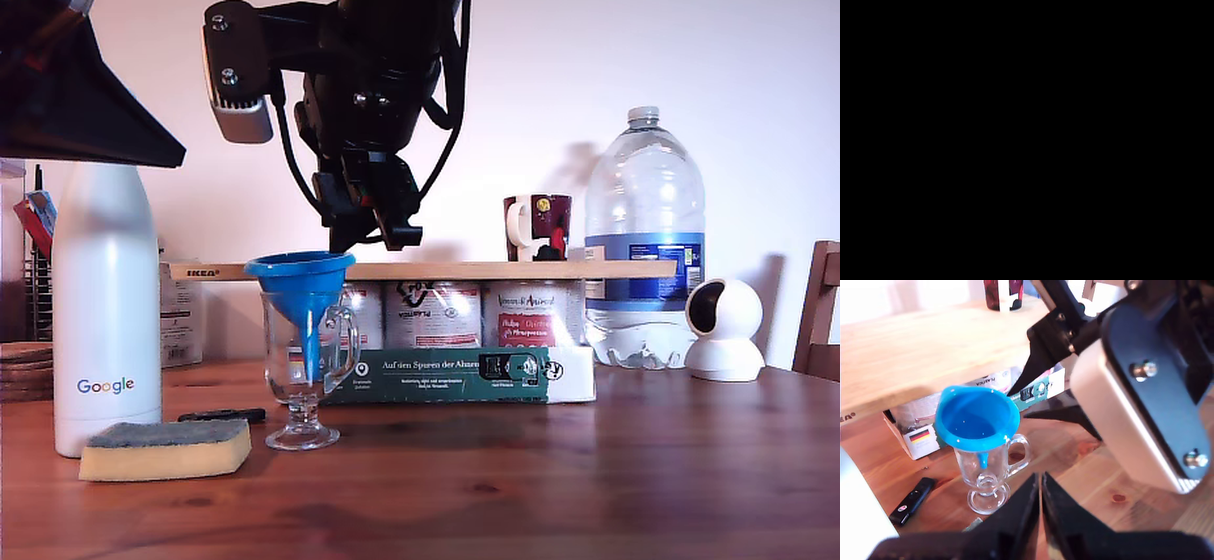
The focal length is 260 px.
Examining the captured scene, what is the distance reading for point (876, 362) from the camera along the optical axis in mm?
353

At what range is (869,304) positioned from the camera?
0.575m

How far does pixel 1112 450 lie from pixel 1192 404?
0.037m

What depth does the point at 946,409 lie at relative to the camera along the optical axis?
27.1 centimetres

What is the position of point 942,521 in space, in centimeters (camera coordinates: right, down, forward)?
(-11.1, 11.8, 32.7)

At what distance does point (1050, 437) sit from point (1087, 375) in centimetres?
35.3

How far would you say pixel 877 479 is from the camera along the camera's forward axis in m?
0.377

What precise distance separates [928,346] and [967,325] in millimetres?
100

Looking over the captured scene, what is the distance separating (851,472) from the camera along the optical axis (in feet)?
0.646

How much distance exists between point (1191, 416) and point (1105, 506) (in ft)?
0.855

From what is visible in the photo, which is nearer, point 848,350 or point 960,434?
point 960,434

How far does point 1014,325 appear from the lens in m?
0.465

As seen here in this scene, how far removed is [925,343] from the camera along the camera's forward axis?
1.326 ft

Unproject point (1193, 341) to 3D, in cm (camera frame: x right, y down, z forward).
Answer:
(8.1, -4.3, 13.4)

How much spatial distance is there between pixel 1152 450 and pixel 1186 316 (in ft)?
0.251

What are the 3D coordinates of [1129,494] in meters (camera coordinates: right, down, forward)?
(0.128, 0.094, 0.355)

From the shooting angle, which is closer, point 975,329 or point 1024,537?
point 1024,537

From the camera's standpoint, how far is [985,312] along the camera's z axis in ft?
1.707

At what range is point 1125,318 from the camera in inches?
3.69

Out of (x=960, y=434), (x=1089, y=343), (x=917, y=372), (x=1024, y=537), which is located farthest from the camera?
(x=917, y=372)

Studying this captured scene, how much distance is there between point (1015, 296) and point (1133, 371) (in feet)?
1.592

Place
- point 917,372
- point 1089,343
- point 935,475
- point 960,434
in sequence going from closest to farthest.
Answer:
point 1089,343
point 960,434
point 917,372
point 935,475

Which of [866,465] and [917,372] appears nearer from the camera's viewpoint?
[917,372]
